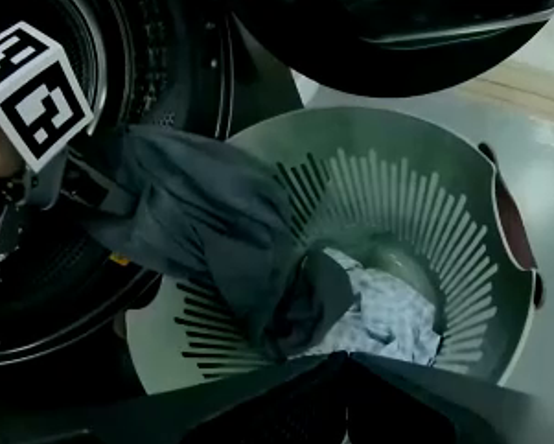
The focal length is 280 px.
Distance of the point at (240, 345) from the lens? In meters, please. Close to 0.345 meters.
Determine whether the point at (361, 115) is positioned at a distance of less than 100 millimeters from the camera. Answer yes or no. No
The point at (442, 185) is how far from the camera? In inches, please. About 10.0 inches.
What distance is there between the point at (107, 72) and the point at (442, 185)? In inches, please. The distance is about 27.4 inches.
